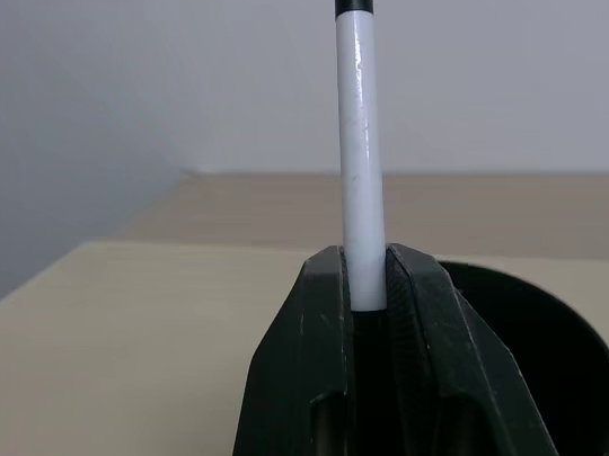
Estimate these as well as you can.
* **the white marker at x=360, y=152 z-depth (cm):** 10
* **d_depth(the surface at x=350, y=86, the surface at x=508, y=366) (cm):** 4
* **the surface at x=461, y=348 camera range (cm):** 6
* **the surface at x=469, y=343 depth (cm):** 6
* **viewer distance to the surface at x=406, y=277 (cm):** 8
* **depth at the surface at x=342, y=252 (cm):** 9
